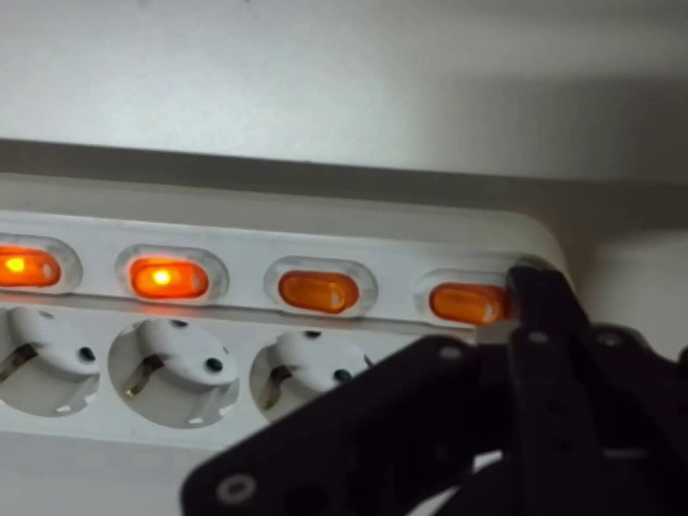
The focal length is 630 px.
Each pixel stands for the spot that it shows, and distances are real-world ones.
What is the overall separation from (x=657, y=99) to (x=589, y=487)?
0.13 meters

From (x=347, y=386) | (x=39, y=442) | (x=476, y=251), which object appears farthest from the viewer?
(x=39, y=442)

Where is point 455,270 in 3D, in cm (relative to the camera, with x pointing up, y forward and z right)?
(-0.3, 16.6, 2.9)

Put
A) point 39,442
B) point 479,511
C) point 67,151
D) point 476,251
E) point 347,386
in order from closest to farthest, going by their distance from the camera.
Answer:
point 479,511 → point 347,386 → point 476,251 → point 67,151 → point 39,442

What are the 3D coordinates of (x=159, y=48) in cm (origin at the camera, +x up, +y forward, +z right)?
(6.0, 19.0, -5.2)

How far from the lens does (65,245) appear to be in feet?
0.61

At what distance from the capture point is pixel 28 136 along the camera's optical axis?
21.0 cm

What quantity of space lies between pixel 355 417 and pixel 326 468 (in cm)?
1.2

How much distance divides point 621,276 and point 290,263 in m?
0.10

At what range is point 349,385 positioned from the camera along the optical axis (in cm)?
11.1

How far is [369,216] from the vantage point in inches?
7.08

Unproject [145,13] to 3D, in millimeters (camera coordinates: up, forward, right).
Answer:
(69, 186, -55)

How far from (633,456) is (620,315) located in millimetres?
118

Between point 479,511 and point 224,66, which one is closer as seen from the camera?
point 479,511

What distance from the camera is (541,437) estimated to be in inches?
3.48

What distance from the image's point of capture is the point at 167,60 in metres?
0.19

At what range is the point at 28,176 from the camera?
0.21 meters

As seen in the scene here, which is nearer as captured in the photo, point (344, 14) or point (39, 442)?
point (344, 14)

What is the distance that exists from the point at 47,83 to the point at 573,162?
0.16 metres

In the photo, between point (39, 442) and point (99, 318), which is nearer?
point (99, 318)

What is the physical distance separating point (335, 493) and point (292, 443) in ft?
0.04

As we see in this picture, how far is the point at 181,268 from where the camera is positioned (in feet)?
0.59

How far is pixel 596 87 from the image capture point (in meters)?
0.17
